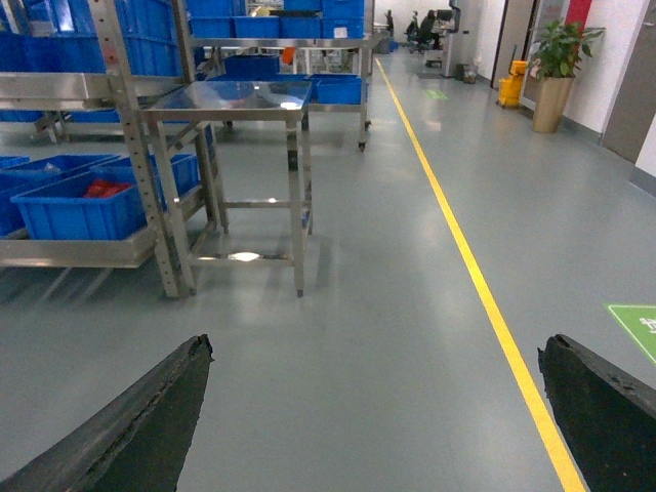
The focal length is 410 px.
The surface at 212,234 is how far from the camera (m)? Number only. -> 2.26
Of the two, the surface at 179,392 and the surface at 219,195, which one is farther back? -> surface at 219,195
What is the true 3D distance from the surface at 179,392 to the surface at 138,211 (m)? Number only. -> 1.67
What's the range from the camera to the surface at 56,180 (m)? Number only. -> 1.77
Based on this photo, what's the distance between the surface at 219,195 and the surface at 212,234 (m)? Number only. -> 0.24
How far away does the surface at 138,211 sit from the point where this was shot (m)? Number only. -> 1.58
